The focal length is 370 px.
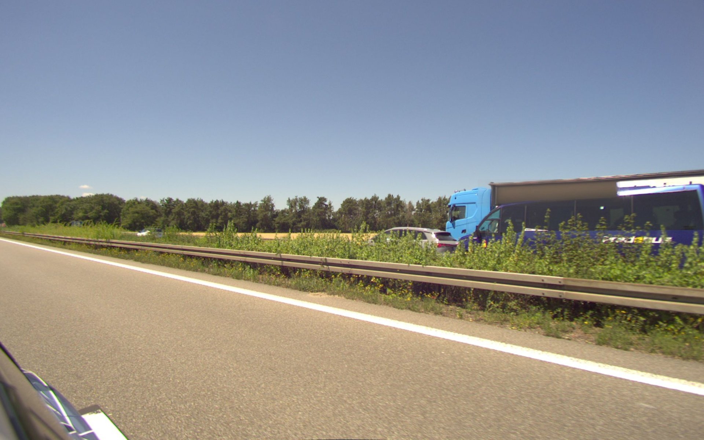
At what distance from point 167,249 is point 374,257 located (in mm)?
9838

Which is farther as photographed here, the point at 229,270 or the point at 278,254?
the point at 229,270

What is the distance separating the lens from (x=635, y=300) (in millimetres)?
4626

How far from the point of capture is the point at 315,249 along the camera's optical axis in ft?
30.0

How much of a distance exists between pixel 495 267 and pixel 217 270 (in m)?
8.68

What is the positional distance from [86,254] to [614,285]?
22026 millimetres

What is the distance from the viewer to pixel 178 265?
12117 millimetres

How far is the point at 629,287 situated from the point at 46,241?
3681 cm

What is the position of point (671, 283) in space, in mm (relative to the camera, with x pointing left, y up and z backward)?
(-3905, -756, -4399)

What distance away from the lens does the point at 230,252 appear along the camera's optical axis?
1080cm

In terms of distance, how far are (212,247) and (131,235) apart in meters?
11.4

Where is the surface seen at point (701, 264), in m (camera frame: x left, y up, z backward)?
(-5.02, -0.63, -5.17)

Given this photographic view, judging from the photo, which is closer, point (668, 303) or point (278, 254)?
point (668, 303)

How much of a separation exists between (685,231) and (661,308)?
8278 millimetres

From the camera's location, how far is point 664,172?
14187 mm

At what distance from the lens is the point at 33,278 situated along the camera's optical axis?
1019 cm

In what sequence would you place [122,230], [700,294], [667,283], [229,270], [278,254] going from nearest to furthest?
[700,294]
[667,283]
[278,254]
[229,270]
[122,230]

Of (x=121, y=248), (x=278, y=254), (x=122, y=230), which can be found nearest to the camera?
(x=278, y=254)

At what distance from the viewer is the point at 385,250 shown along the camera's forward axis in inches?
339

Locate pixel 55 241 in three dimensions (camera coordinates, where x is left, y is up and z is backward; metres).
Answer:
(22.63, -1.72, -28.46)

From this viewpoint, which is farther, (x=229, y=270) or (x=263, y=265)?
(x=229, y=270)

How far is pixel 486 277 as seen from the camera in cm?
585

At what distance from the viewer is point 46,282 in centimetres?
948
